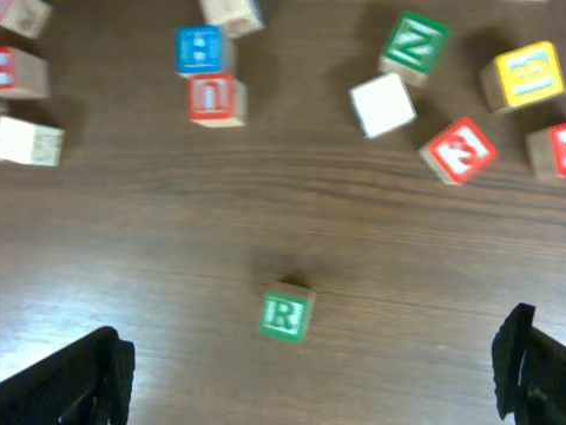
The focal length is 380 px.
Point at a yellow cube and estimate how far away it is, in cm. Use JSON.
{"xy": [521, 78], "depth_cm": 22.3}
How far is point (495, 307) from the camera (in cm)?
26.3
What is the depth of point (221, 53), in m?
0.252
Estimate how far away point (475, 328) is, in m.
0.266
